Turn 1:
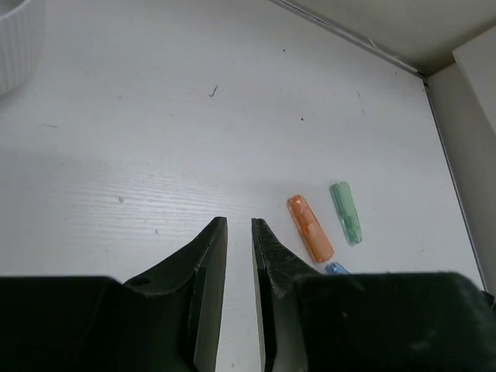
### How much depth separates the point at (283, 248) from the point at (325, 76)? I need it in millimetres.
382 mm farther.

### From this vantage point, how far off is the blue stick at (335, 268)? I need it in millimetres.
That's 362 mm.

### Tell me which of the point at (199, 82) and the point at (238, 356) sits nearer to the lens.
The point at (238, 356) is nearer.

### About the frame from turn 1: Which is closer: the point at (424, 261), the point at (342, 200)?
The point at (342, 200) is nearer.

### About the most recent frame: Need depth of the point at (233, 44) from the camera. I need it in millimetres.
Looks like 392 mm.

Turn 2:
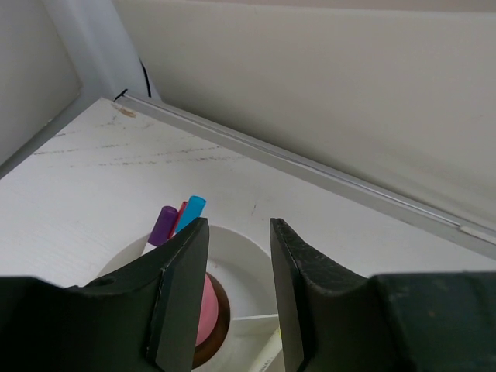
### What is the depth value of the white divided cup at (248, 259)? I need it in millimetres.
The depth is 243 mm.

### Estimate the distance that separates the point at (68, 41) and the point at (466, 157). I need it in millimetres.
roughly 565 mm

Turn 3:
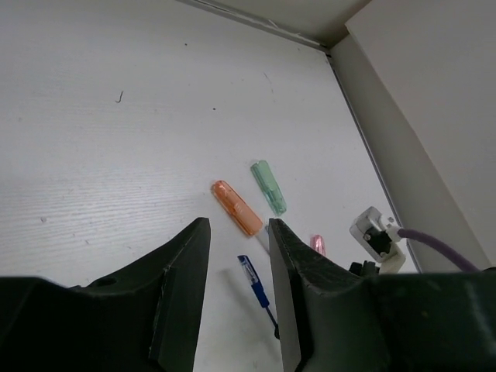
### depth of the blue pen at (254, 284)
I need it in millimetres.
It's roughly 380 mm from the lens.

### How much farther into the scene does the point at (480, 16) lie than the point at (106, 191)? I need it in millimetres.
My estimate is 258 mm.

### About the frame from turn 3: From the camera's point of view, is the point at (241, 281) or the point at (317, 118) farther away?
It would be the point at (317, 118).

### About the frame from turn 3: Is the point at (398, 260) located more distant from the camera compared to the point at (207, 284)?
nope

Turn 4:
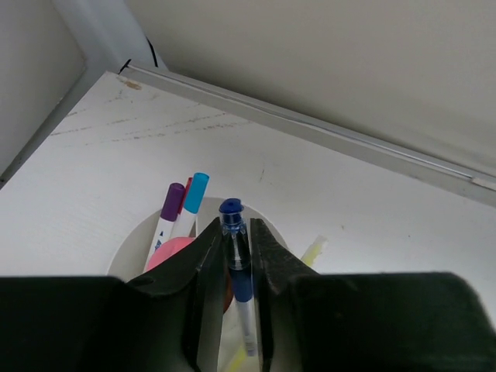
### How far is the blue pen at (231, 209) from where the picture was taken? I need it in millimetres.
122 mm, roughly.

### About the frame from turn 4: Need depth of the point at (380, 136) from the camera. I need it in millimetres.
384 mm, roughly.

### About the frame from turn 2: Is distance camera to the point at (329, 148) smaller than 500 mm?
yep

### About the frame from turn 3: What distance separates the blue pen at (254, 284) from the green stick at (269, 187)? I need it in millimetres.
Straight line: 139 mm.

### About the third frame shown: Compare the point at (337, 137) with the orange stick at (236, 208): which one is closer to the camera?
The orange stick at (236, 208) is closer to the camera.

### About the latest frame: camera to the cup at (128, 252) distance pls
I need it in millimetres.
Around 248 mm.

